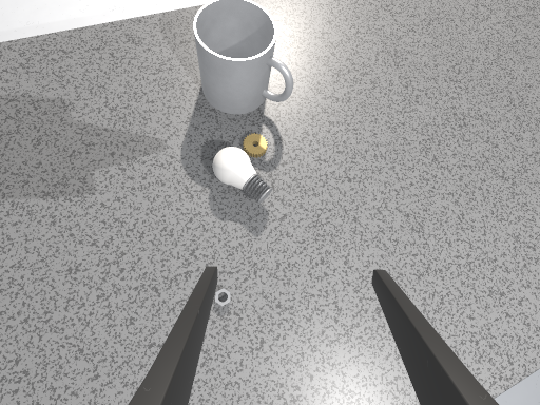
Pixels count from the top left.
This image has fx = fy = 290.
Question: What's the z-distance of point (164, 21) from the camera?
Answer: ~0.427m

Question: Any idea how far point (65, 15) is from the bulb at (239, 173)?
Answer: ~1.435m

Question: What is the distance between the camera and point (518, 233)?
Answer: ~0.388m

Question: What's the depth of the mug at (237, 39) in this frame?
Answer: ~0.382m

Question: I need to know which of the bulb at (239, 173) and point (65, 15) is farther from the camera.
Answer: point (65, 15)

